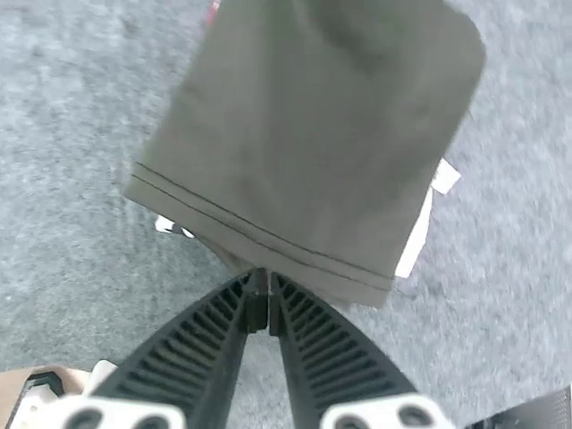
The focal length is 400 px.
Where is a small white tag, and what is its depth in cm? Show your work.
Location: (445, 178)
Endpoints: (435, 188), (452, 166)
Size in the image = sqrt((452 - 435)^2 + (188 - 166)^2) = 28 px
Physical size: about 1.5 cm
Depth = focal length * physical size / size in the image = 400 * 1.5 / 28 = 21.4 cm
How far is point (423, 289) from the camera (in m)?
0.310
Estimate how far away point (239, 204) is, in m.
0.213
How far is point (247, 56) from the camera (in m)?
0.207
